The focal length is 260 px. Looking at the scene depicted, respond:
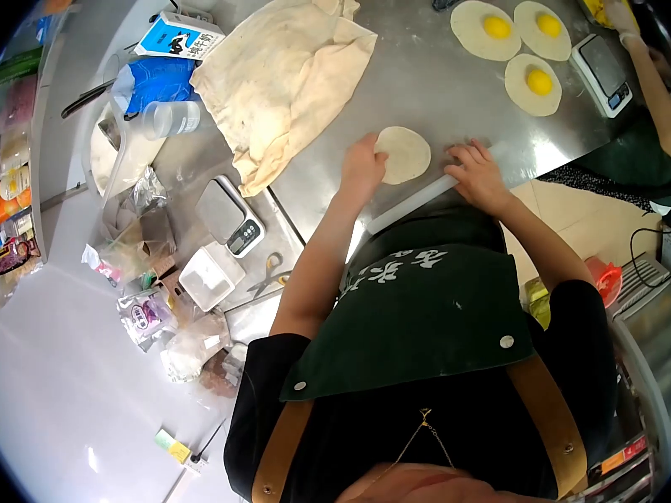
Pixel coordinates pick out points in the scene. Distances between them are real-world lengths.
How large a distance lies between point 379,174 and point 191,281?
687 mm

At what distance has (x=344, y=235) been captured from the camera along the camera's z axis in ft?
1.23

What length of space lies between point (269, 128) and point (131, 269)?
0.56 metres

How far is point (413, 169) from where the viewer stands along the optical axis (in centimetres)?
43.6

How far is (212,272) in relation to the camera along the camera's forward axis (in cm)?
78.2

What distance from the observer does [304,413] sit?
19.6 cm

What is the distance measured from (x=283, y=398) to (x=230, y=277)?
52.2cm

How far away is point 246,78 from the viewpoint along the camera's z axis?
0.43m

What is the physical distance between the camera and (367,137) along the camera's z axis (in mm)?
379

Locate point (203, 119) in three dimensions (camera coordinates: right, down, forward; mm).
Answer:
(-337, -335, 532)

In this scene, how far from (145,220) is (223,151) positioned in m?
0.40

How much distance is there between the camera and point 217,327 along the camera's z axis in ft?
2.65

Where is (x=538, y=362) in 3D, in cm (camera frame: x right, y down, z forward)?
(15.5, 8.4, 13.7)

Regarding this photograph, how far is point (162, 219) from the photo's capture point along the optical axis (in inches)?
26.47

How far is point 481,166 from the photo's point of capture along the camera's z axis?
0.37 meters

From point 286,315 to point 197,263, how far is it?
0.56 meters

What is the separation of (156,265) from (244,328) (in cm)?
38.8

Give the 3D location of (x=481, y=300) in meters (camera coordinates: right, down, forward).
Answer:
(0.131, 0.044, 0.202)
